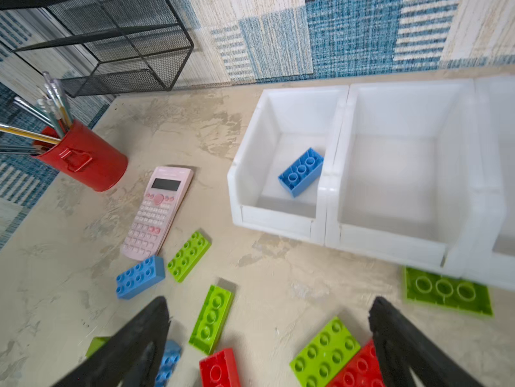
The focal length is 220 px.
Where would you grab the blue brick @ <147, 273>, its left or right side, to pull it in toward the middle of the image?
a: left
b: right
b

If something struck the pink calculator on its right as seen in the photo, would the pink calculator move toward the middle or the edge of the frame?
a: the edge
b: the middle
a

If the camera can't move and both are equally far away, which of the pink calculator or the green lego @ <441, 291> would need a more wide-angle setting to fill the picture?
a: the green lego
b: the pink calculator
b

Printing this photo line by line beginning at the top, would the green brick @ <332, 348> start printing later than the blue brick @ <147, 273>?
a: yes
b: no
a

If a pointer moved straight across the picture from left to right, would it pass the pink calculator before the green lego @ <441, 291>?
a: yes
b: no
a

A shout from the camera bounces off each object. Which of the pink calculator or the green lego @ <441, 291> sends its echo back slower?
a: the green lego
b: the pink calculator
b

